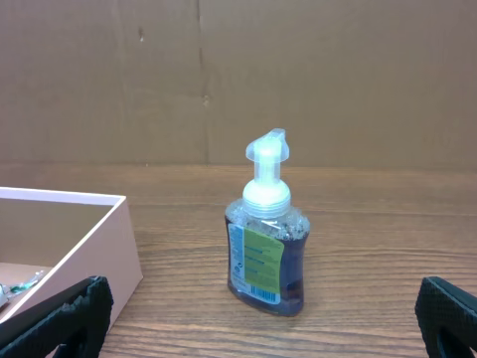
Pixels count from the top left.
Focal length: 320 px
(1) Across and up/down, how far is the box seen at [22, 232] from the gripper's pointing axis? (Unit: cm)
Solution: You'd move 25.8 centimetres to the left and 12.6 centimetres down.
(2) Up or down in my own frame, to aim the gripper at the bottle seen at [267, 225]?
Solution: It's down.
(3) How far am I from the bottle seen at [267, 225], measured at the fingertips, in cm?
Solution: Estimated at 18.1 centimetres.
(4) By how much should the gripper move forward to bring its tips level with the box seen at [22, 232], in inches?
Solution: About 8.5 inches along the axis.
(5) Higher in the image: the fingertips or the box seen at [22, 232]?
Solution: The box seen at [22, 232] is higher in the image.
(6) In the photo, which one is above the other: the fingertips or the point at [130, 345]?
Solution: In the photo, the fingertips are above the point at [130, 345].
